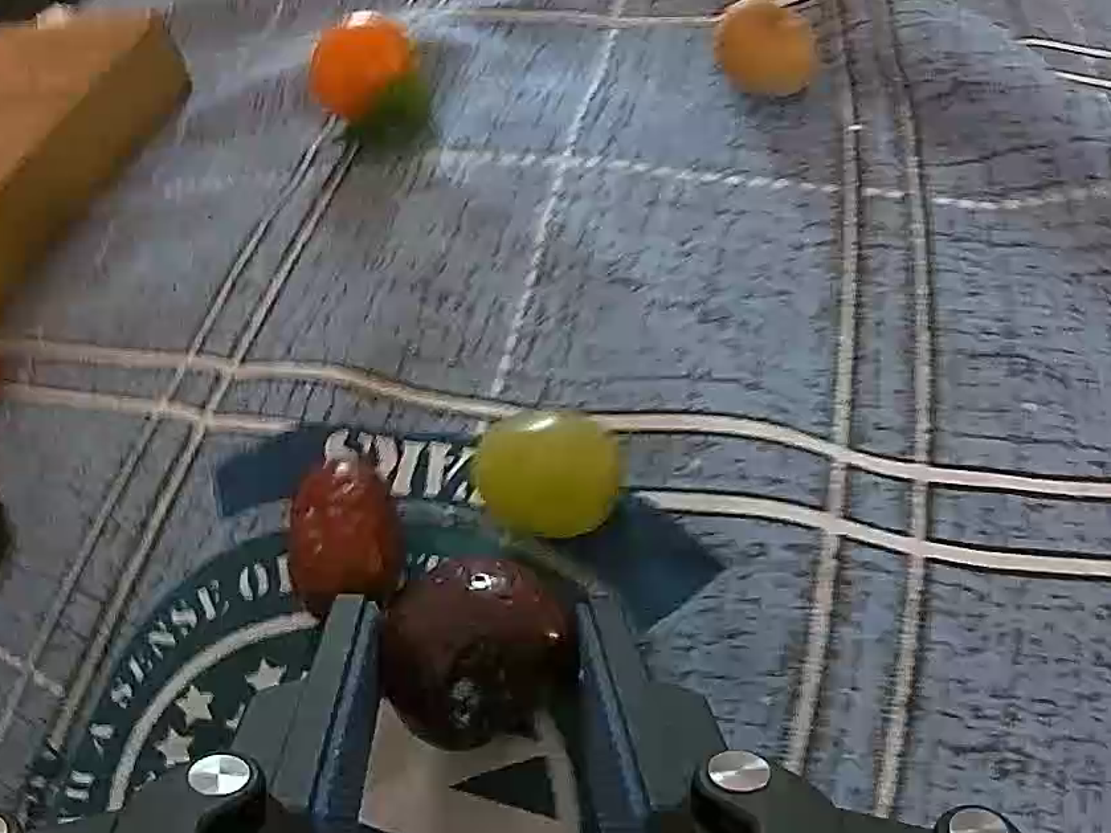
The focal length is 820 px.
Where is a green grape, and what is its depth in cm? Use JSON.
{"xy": [550, 474], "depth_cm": 13.2}
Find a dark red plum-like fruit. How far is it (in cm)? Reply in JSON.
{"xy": [476, 648], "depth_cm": 11.3}
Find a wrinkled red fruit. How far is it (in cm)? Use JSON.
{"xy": [342, 527], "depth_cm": 14.1}
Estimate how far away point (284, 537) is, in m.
0.156
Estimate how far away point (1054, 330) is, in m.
0.130
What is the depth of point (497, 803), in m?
0.119
